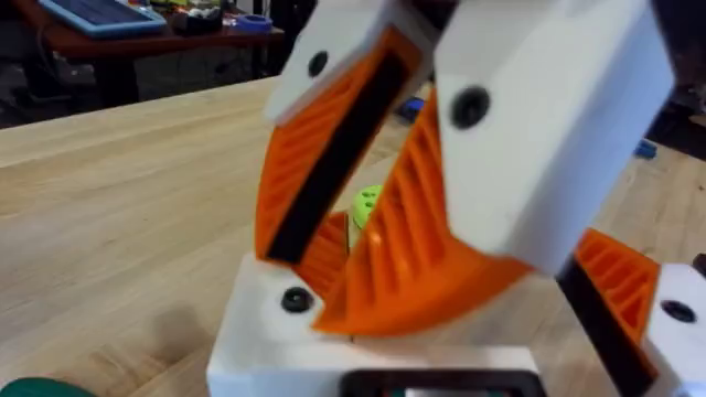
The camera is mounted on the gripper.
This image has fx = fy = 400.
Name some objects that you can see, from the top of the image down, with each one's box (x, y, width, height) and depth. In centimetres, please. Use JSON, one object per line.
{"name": "blue tablet", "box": [39, 0, 128, 39], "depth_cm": 94.7}
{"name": "blue tape roll", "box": [235, 14, 37, 18], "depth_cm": 129.6}

